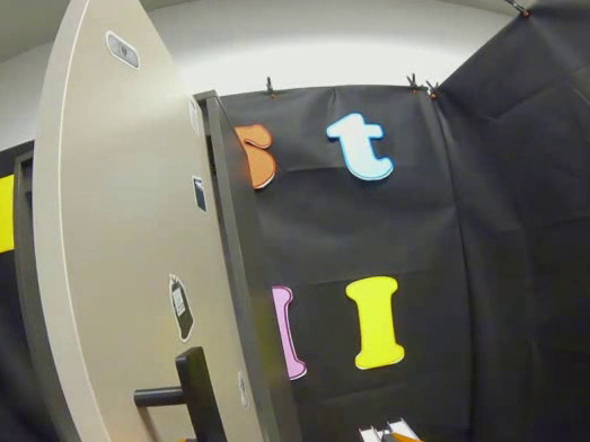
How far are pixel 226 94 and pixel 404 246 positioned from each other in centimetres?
86.6

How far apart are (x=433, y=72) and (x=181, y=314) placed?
1.547 meters

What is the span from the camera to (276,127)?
47.57 inches

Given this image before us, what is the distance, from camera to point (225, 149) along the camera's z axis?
1.685 feet

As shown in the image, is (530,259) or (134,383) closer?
(134,383)

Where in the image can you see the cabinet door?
(123,293)

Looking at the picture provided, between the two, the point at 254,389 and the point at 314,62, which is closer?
the point at 254,389

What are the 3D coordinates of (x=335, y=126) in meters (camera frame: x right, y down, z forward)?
(0.141, -0.377, 1.226)

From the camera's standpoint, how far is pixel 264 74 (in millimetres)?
1304

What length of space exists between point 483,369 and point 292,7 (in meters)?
1.873

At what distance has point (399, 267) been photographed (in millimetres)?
1090

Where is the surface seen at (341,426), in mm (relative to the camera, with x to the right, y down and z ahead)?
(149, 699, 926)

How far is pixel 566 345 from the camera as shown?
666 mm

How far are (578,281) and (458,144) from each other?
0.670 m

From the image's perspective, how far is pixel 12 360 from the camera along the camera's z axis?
2.615 ft

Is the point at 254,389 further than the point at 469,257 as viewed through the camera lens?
No

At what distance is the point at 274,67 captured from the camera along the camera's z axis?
132.4 cm

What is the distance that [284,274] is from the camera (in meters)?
1.052
